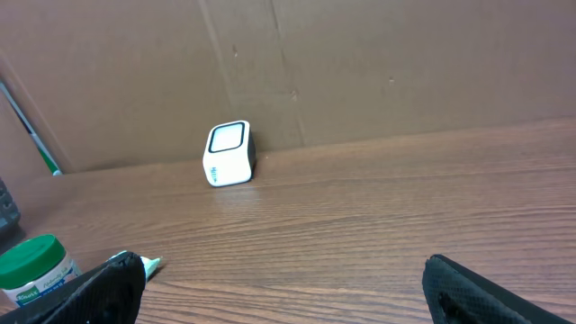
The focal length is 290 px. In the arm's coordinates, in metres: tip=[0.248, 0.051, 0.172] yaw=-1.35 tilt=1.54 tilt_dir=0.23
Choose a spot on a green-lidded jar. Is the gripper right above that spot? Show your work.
Green-lidded jar: pixel (39, 268)
Where the gripper would land: below the picture
Gap right in the picture ~ -0.316 m
Gap up in the picture ~ 0.168 m
Picture right, in the arm's axes = (cos(yaw), sin(yaw)) = (cos(-1.35), sin(-1.35)) = (0.219, -0.976)
Picture up, in the arm's axes = (-sin(yaw), cos(yaw)) = (0.976, 0.219)
Move = gap right * picture right + gap up * picture up = -0.316 * (0.219, -0.976) + 0.168 * (0.976, 0.219) = (0.095, 0.345) m
New position = tip + move = (0.248, 0.051) + (0.095, 0.345) = (0.343, 0.396) m
Length of the move = sqrt(0.095**2 + 0.345**2) = 0.358 m
Lined up (within 0.02 m)? 0.358 >= 0.02, so no
